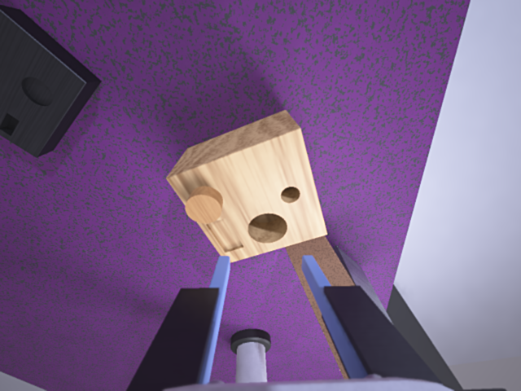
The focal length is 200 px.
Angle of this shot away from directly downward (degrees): 33
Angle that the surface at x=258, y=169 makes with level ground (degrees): 0
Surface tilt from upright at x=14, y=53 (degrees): 90
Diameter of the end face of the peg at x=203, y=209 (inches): 1
